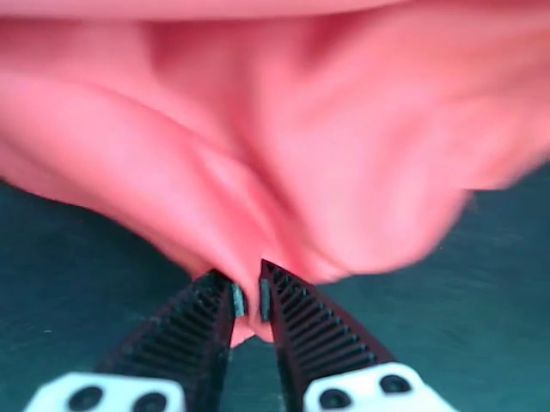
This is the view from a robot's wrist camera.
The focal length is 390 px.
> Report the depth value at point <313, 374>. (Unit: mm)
82 mm
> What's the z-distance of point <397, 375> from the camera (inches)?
3.1 in
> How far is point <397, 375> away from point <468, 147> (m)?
0.086 m
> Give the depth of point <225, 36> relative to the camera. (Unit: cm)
12.2 cm
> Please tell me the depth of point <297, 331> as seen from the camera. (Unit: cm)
9.5 cm
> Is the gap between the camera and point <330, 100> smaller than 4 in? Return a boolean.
false
